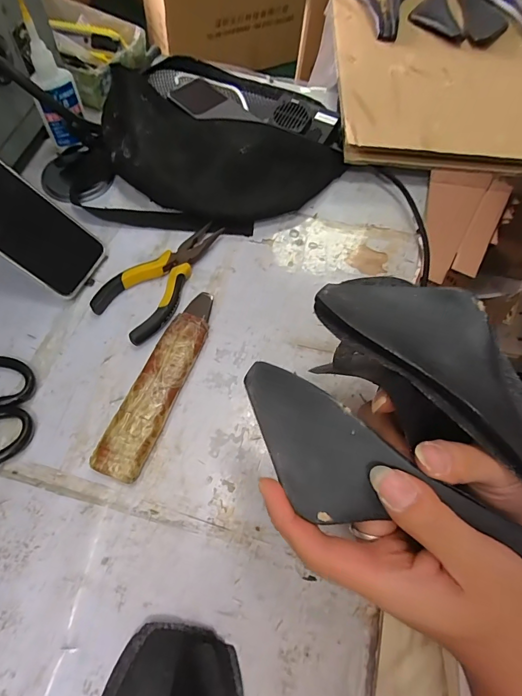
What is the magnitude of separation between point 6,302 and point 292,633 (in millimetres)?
386

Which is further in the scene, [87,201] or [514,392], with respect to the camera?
[87,201]

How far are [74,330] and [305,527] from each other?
0.284 meters

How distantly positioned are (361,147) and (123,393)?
369mm

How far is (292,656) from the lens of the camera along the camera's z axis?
0.244 m

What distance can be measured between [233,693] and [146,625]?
0.072 m

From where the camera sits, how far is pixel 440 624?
0.576 ft

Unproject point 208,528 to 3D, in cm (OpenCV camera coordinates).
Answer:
(-4.2, 14.2, 27.9)

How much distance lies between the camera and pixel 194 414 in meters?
0.324

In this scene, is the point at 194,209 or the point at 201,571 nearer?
the point at 201,571

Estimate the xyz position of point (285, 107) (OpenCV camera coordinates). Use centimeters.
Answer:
(2.4, -26.5, 45.9)

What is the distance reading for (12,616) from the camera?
237 mm

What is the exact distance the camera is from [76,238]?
0.377m

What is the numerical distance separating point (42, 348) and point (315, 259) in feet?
0.951

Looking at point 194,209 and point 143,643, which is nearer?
point 143,643

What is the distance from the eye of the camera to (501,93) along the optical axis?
54.6 cm

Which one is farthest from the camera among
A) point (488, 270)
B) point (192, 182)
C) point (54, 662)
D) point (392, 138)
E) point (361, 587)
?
point (488, 270)

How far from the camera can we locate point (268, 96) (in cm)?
54.2

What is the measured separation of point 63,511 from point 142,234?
29.1 cm

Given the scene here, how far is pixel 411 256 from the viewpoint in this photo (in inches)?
17.17

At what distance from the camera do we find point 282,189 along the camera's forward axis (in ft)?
1.442

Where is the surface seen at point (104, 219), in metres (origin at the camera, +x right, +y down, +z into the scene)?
(-0.175, -0.140, 0.424)

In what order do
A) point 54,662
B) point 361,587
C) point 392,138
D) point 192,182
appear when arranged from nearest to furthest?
point 361,587
point 54,662
point 192,182
point 392,138
